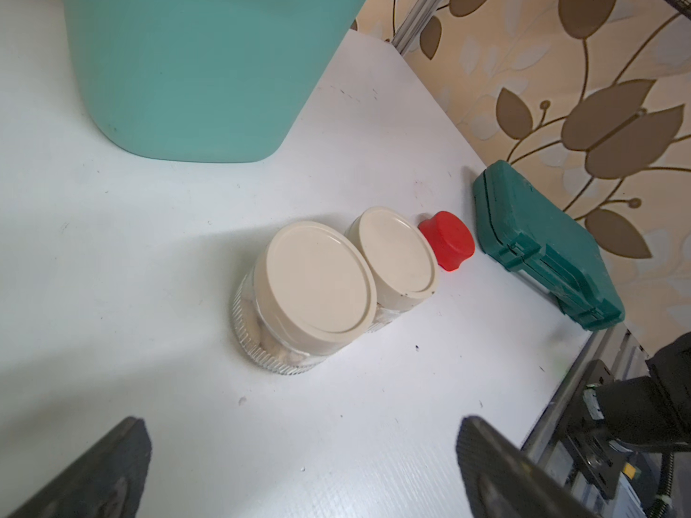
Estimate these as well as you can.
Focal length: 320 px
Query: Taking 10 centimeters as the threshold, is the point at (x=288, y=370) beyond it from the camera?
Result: yep
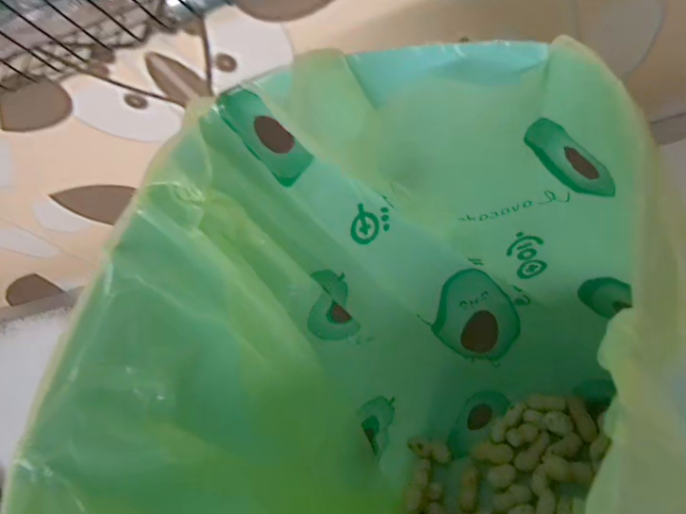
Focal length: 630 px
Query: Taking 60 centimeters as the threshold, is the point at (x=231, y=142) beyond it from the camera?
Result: nope
